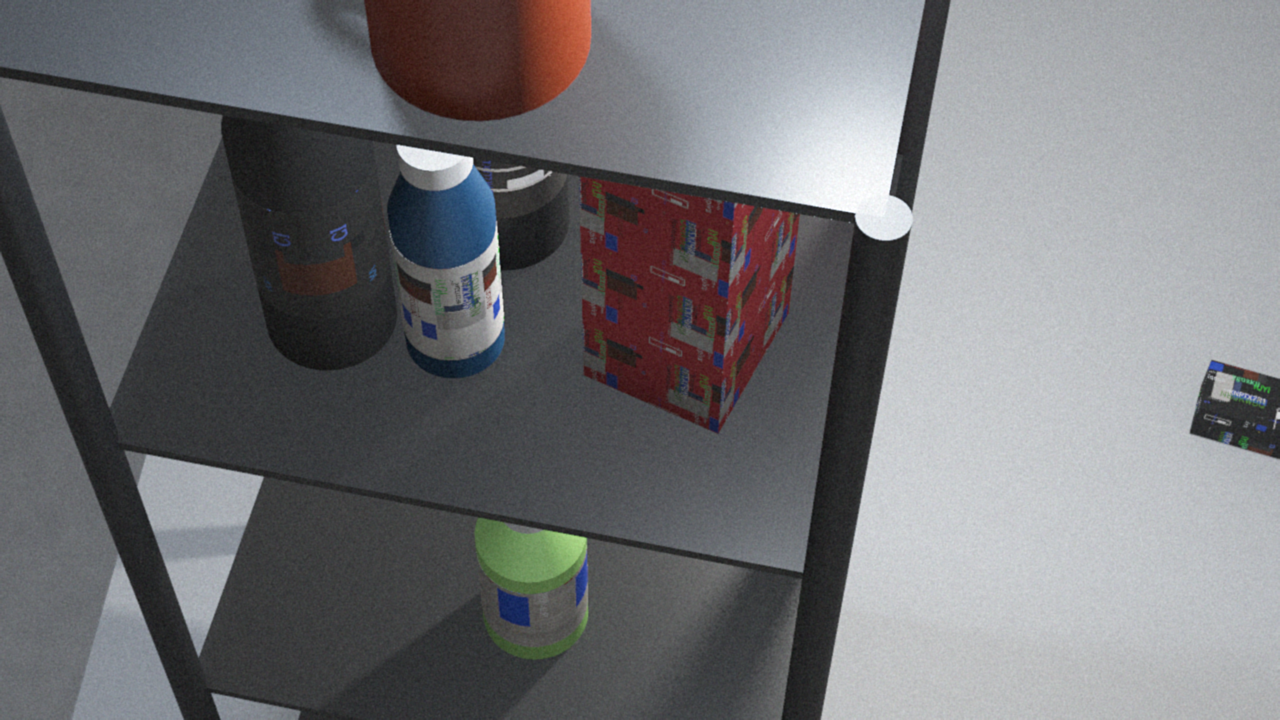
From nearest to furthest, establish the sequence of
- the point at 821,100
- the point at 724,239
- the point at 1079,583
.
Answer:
the point at 821,100
the point at 724,239
the point at 1079,583

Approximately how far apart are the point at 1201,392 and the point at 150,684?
0.762m

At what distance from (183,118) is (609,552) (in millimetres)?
1687

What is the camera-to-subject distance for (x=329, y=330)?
958 millimetres

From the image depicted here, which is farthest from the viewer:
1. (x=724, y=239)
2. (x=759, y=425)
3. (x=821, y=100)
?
(x=759, y=425)

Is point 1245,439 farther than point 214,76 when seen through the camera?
Yes

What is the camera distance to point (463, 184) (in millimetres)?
889

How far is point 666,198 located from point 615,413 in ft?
0.504

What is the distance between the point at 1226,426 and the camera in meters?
1.543

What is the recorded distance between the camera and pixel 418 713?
1.161 m

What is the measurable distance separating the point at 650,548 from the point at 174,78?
1.008 feet

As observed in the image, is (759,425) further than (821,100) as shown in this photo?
Yes

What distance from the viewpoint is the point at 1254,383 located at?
60.91 inches

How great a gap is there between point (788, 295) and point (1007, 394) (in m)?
0.632

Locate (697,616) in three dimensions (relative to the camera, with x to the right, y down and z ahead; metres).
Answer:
(0.032, 0.141, 1.194)

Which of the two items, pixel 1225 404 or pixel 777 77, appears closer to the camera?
pixel 777 77

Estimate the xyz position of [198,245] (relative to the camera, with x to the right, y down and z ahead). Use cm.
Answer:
(-20.8, -5.4, 102.2)

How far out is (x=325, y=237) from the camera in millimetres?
904

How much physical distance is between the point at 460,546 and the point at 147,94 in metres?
0.512

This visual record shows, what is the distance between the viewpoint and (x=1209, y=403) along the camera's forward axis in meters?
1.537

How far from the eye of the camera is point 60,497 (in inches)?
96.14

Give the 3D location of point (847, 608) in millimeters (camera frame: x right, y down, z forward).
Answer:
(142, 170, 1484)

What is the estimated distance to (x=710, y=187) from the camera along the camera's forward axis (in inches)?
28.60
